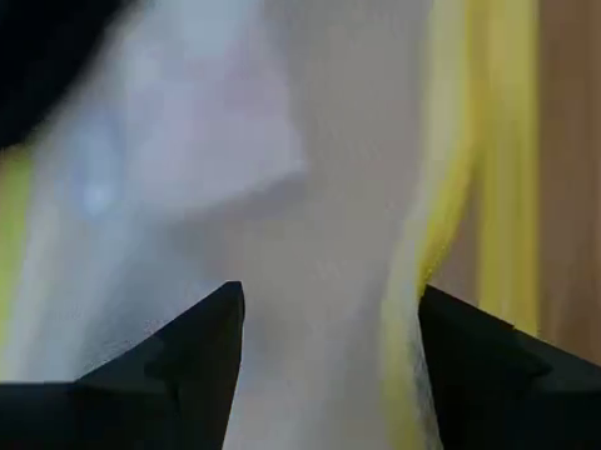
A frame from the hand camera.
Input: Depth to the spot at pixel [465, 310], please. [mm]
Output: The camera is 85 millimeters from the spot at pixel [465, 310].
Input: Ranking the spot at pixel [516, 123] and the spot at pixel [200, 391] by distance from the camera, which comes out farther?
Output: I think the spot at pixel [516, 123].
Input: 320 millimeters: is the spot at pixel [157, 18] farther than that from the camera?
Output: no
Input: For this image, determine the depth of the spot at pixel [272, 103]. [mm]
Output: Its depth is about 153 millimeters.
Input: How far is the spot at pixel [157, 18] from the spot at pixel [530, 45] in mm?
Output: ~147 millimeters
